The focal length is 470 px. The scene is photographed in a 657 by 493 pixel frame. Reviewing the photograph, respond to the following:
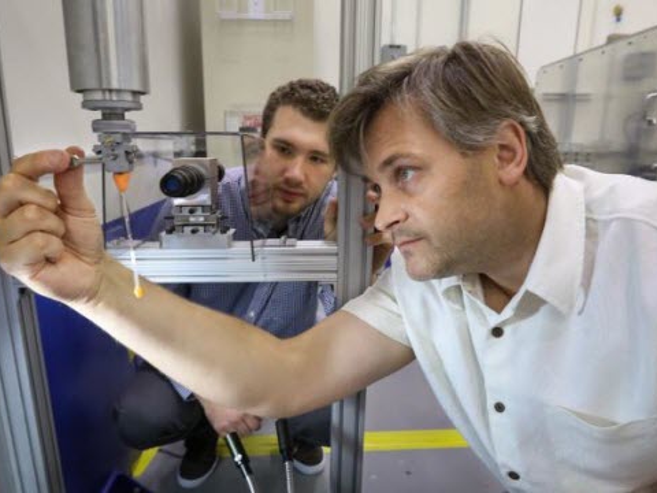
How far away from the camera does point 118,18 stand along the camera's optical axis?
51cm

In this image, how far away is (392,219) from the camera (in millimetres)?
658

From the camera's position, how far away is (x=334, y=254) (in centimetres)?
74

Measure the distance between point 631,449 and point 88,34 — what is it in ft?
2.88

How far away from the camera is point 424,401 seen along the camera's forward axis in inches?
70.6

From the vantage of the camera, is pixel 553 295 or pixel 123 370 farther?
pixel 123 370

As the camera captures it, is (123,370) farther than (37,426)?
Yes

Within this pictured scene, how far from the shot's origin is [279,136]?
1.14 metres

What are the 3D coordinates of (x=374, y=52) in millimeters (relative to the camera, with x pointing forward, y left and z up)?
(659, -63, 269)

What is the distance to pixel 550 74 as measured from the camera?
218cm

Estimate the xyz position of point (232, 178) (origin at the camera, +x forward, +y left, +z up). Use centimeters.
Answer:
(103, 21, 15)

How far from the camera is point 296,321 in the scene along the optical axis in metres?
1.16

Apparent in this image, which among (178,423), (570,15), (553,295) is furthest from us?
(570,15)

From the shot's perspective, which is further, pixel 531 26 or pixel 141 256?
pixel 531 26

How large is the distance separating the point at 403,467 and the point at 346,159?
1.08 m

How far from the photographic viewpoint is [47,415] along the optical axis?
794mm

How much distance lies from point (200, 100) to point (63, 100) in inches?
55.3

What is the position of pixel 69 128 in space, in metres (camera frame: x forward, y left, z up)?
(1.11, 0.62, 0.28)

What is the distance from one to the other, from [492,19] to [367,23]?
2.31 meters

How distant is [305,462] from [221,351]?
2.80ft

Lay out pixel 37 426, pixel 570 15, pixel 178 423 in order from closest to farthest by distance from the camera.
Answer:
pixel 37 426 → pixel 178 423 → pixel 570 15

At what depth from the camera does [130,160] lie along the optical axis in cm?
55

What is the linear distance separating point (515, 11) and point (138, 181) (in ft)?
8.29
